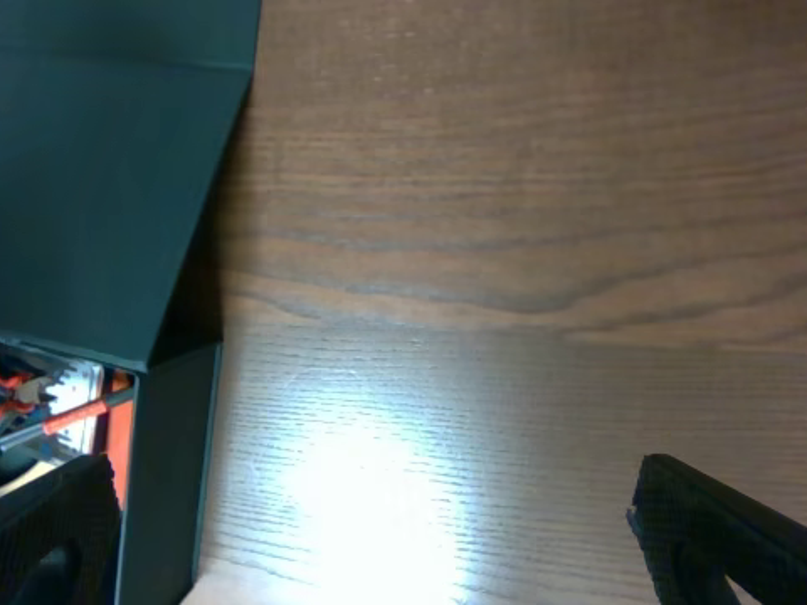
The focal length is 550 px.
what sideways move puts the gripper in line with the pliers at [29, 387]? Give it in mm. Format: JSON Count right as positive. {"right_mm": -218}
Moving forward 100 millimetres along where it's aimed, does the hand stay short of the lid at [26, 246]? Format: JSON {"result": true}
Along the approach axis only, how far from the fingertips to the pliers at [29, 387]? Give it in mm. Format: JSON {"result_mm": 217}
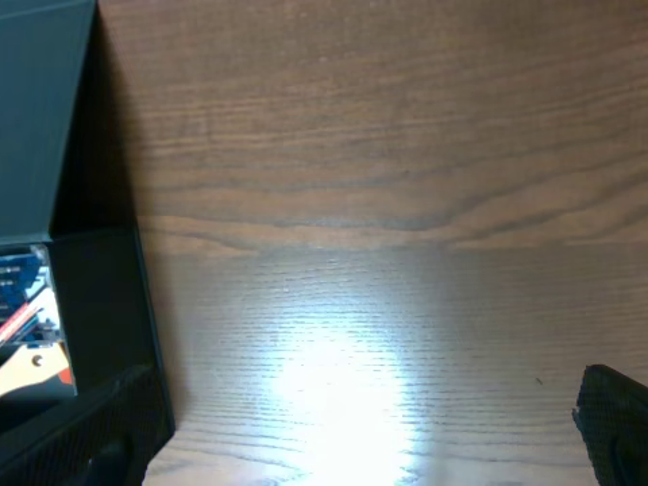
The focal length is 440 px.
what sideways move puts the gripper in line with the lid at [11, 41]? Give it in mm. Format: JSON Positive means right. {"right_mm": -263}
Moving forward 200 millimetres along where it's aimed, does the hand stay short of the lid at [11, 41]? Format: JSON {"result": true}
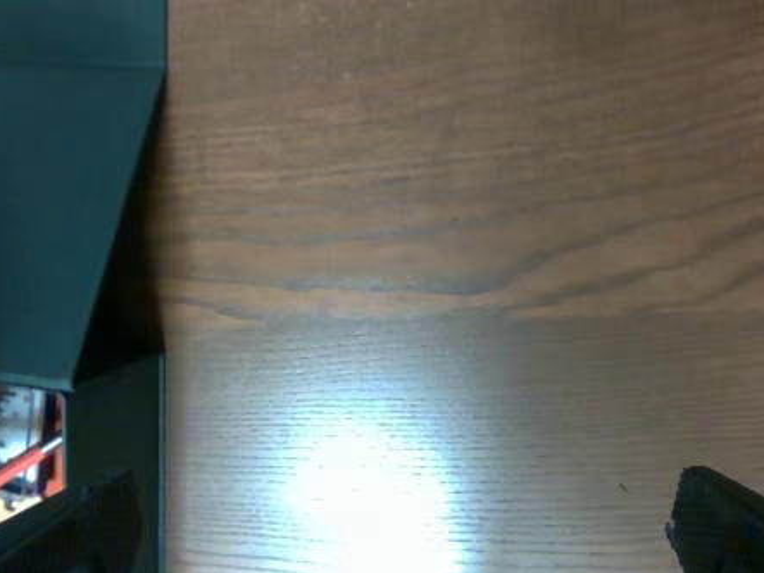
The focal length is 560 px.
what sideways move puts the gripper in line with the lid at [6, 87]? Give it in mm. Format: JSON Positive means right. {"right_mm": -226}
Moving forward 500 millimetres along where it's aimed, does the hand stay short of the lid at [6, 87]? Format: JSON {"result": false}
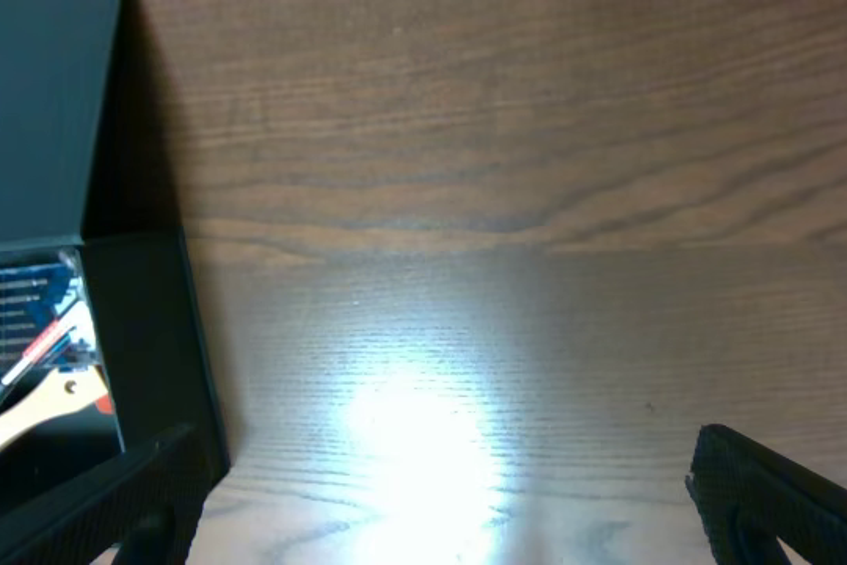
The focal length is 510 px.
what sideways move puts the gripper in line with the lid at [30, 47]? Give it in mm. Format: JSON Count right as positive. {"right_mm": -253}
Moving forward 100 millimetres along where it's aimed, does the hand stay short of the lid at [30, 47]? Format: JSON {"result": true}
